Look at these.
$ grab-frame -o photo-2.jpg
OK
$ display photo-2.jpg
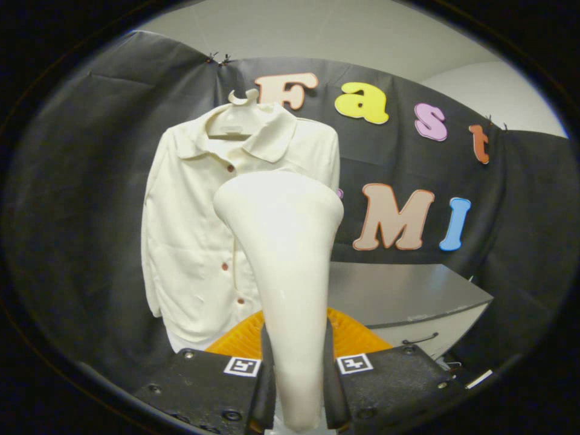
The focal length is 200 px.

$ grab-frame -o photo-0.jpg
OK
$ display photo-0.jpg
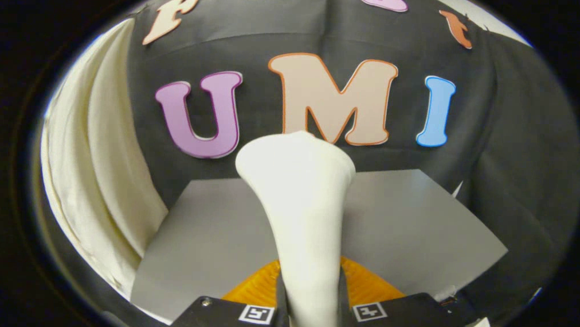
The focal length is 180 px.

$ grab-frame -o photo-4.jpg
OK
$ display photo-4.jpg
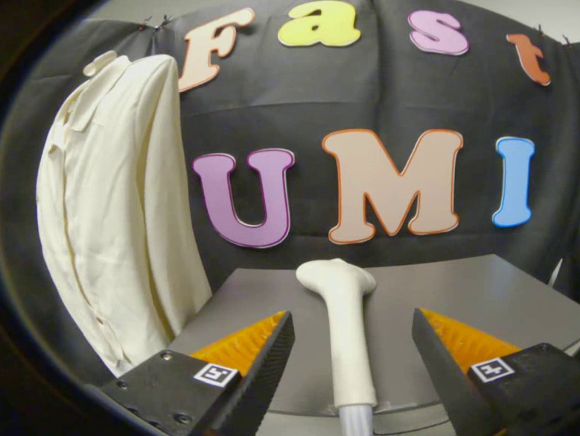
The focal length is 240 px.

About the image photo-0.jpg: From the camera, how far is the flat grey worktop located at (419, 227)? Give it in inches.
9.5 inches
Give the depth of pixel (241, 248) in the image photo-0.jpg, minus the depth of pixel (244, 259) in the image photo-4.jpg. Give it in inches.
-16.7 inches
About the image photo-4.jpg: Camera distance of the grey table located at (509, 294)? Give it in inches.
9.7 inches
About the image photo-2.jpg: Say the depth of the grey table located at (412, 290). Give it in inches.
16.1 inches
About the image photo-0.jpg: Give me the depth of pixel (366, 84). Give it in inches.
16.4 inches
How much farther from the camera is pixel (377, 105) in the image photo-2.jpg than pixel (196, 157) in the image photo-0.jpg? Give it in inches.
3.3 inches
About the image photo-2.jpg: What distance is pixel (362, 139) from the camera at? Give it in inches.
26.2 inches
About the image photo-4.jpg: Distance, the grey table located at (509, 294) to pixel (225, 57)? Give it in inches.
36.2 inches
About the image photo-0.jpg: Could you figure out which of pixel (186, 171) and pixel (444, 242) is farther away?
pixel (186, 171)
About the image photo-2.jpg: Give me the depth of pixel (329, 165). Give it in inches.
13.8 inches
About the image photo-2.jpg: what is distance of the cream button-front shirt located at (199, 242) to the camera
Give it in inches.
14.4 inches
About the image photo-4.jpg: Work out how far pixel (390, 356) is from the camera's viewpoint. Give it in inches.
8.3 inches
